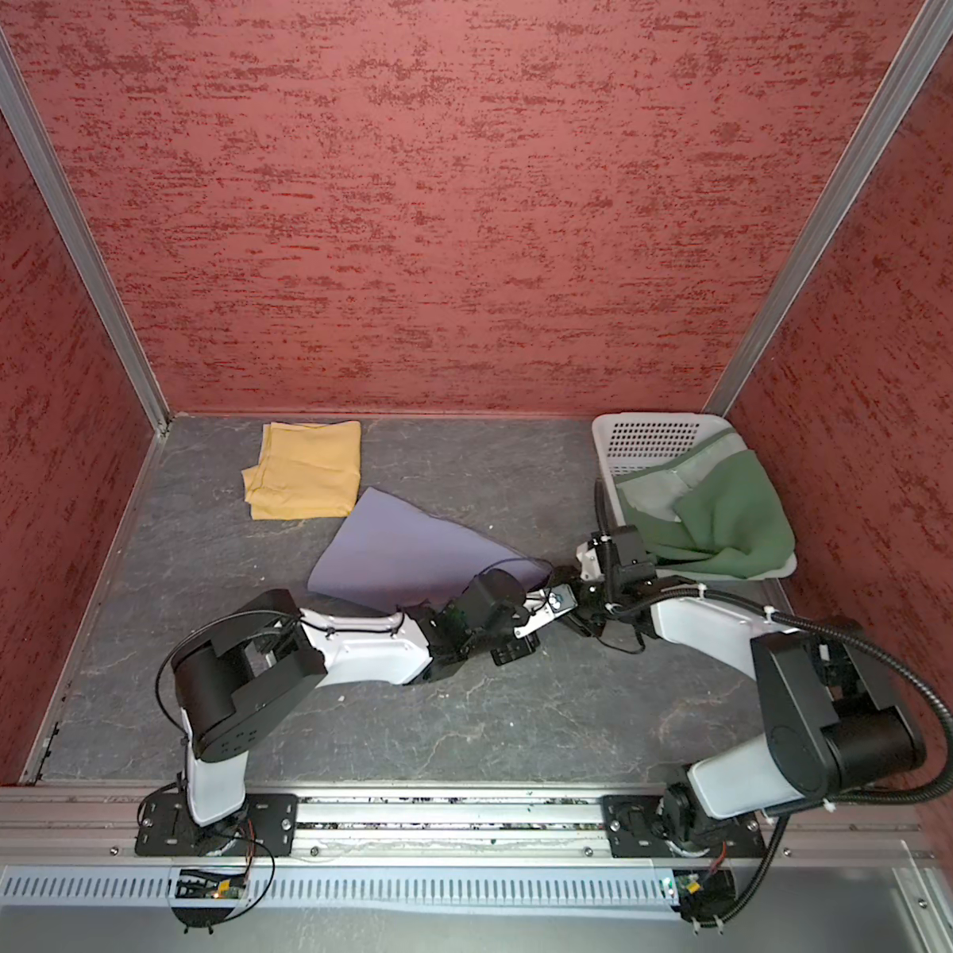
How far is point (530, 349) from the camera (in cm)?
114.2
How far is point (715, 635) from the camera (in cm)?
58.1
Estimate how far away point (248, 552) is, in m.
1.03
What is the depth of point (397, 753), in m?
0.82
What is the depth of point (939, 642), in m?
0.74
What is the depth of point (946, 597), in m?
0.73
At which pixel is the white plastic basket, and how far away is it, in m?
(623, 442), 1.144 m
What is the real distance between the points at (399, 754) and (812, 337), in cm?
96.6
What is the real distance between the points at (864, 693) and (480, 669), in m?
0.51
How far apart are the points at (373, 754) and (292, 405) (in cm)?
74.3
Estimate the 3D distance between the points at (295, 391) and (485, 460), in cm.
43.1
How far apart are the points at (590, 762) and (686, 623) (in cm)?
31.1
